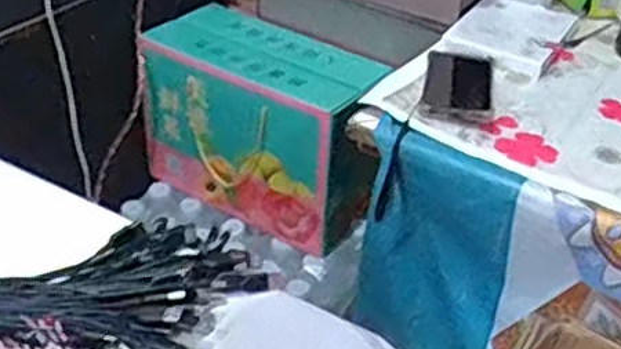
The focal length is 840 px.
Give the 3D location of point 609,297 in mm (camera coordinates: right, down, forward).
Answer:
(295, 121, 810)

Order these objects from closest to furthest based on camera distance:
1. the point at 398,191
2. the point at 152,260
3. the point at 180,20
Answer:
the point at 152,260 → the point at 398,191 → the point at 180,20

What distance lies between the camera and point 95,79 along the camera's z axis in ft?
3.830

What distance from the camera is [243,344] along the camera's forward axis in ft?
2.110

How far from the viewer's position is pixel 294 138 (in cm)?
110.1

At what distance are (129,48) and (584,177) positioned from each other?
2.129 ft

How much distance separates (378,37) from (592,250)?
505 mm

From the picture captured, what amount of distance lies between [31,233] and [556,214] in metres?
0.487

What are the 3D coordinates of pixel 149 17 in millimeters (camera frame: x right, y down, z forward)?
(-219, -215, 1183)

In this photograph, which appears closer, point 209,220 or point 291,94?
point 291,94

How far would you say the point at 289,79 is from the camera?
3.723 ft

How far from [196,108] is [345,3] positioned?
0.251m

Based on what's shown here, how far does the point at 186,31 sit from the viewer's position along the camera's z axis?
1.188 meters

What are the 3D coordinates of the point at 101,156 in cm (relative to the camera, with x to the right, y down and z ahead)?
(-29.2, -2.4, 120.5)

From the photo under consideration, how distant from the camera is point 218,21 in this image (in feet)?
3.922

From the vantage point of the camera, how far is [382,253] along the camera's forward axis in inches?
37.98

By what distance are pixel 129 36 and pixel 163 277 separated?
23.14 inches

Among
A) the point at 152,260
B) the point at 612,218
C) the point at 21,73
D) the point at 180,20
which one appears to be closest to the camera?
the point at 152,260

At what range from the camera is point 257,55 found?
1.168 meters

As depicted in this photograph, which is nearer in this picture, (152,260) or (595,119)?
(152,260)

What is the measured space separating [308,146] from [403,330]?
0.878ft

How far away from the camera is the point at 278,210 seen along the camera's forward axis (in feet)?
3.882
